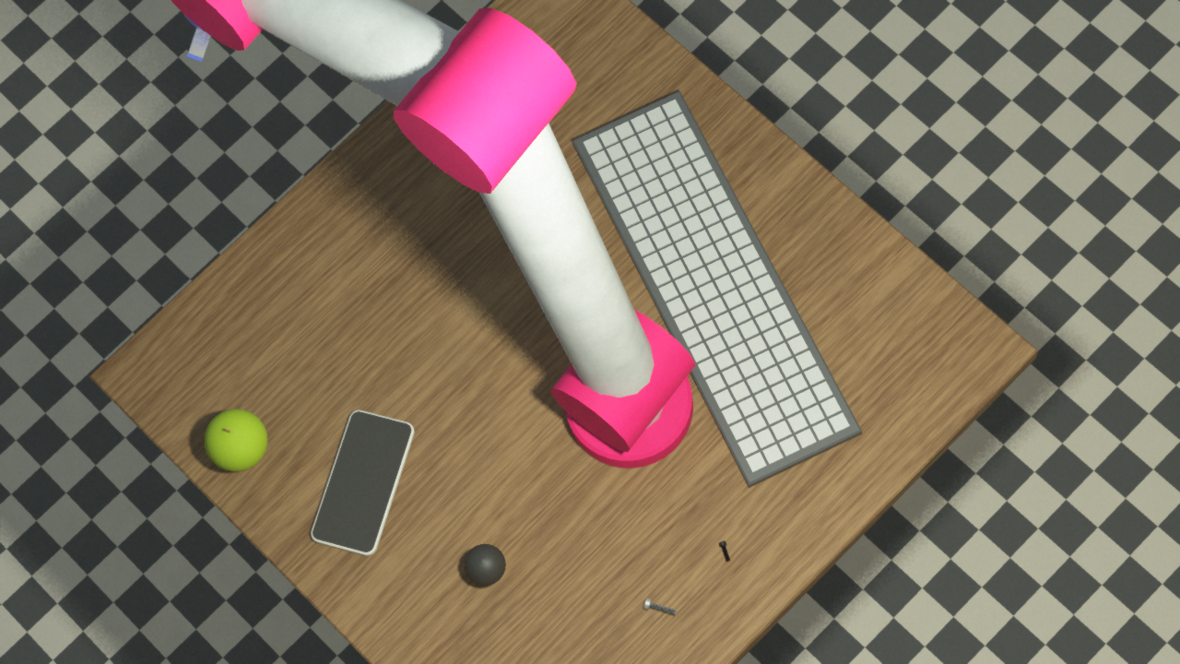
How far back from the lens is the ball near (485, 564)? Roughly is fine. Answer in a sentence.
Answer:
In this image, the depth of the ball near (485, 564) is roughly 2.4 m.
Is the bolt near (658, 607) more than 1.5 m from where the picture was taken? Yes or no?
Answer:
Yes.
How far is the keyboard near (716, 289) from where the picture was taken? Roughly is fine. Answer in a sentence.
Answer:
The z-distance from the camera to the keyboard near (716, 289) is 2.5 m.
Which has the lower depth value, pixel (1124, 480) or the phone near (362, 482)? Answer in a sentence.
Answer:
Of the phone near (362, 482) and pixel (1124, 480), the one nearer the lens is the phone near (362, 482).
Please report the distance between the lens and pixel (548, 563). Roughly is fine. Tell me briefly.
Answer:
The range from the camera to pixel (548, 563) is 2.4 m.
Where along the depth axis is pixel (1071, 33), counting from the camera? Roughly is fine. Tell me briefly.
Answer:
Along the camera's viewing axis, pixel (1071, 33) is 3.4 m out.
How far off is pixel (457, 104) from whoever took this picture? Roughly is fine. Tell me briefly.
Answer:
Along the camera's viewing axis, pixel (457, 104) is 1.8 m out.
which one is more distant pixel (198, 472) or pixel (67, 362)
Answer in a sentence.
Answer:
Between pixel (198, 472) and pixel (67, 362), the more distant from the lens is pixel (67, 362).
